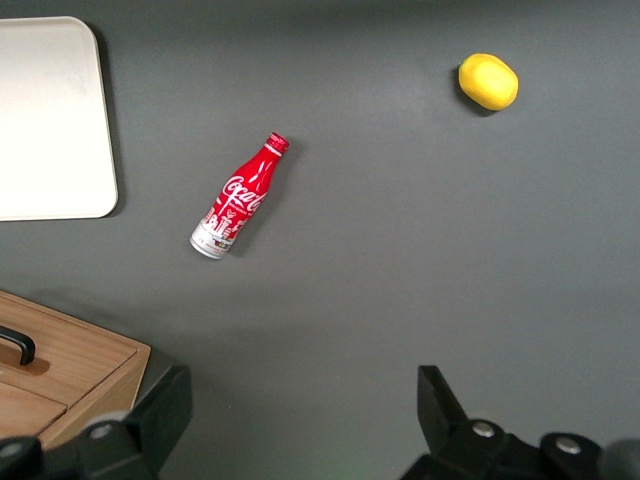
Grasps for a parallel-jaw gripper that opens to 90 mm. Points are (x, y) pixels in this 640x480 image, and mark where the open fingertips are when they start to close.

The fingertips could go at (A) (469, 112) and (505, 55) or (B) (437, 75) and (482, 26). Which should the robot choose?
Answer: A

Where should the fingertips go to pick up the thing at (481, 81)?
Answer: [[468, 107], [502, 58]]

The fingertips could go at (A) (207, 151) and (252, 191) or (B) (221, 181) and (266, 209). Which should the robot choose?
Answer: B

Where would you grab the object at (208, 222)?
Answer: [[221, 180], [265, 211]]

